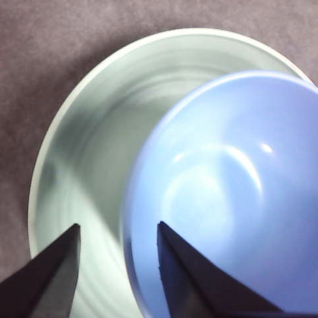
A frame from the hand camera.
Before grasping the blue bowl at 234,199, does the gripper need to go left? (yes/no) No.
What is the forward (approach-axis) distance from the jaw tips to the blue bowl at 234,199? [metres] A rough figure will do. 0.06m.
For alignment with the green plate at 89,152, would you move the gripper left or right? Left.
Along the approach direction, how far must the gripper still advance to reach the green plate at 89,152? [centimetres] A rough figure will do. 5cm.
